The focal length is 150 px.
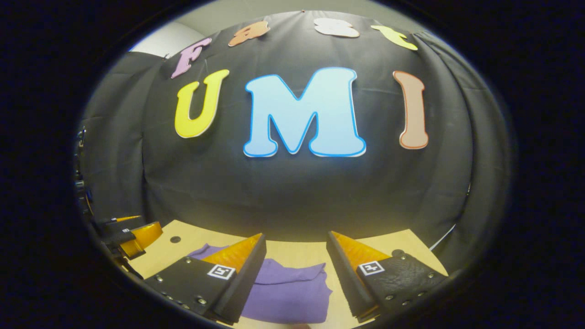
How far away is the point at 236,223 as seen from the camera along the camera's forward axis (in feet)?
1.537

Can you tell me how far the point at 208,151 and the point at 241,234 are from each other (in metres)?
0.365

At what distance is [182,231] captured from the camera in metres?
0.440

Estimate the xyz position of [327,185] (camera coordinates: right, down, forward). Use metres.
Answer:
(0.097, 0.056, 0.402)

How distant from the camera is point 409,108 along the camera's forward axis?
1.024ft

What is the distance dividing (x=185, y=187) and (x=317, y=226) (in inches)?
21.37

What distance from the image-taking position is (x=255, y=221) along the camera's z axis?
0.457 meters

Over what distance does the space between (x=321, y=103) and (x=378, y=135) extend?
19.0cm

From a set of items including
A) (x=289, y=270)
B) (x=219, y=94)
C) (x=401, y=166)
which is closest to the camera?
(x=289, y=270)

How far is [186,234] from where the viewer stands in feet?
1.419

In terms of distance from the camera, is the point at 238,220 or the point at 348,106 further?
the point at 238,220

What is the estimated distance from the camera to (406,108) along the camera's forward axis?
31.5cm

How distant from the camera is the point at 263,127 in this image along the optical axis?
0.404 m

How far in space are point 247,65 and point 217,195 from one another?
545 mm

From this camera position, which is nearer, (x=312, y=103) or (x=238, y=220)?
(x=312, y=103)

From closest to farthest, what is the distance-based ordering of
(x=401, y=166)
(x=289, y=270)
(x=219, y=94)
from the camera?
(x=289, y=270) < (x=401, y=166) < (x=219, y=94)

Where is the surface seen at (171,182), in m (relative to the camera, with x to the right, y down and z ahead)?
(-0.559, 0.072, 0.496)

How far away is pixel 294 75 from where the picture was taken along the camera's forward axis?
0.366 m

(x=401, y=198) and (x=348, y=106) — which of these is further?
(x=401, y=198)

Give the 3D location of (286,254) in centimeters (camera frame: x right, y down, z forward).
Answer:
(-2.2, 31.0, 39.2)

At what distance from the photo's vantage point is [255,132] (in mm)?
410

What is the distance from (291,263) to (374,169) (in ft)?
1.298

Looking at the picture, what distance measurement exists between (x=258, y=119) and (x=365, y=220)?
0.493 metres
